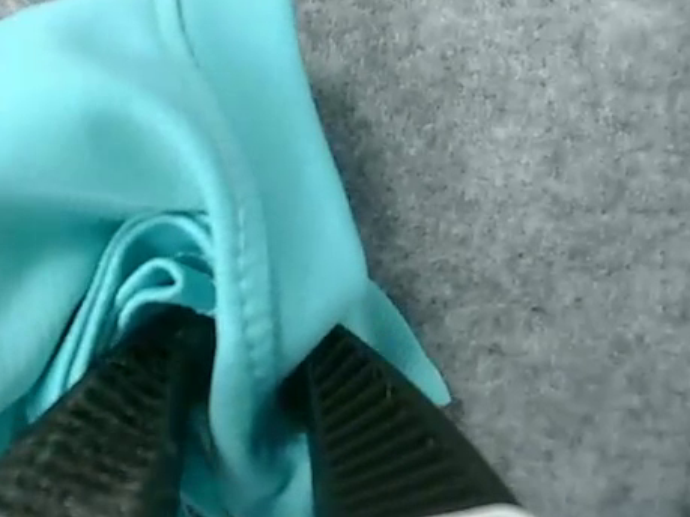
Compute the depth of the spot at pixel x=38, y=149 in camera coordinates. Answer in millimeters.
108 mm
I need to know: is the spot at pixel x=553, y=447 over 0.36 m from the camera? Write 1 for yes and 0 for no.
0
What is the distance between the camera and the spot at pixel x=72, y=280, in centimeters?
12.1 cm
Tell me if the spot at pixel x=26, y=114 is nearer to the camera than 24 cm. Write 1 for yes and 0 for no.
1
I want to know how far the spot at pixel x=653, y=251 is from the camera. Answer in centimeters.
14.6 cm
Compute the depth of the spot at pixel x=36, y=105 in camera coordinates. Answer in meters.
0.106 m
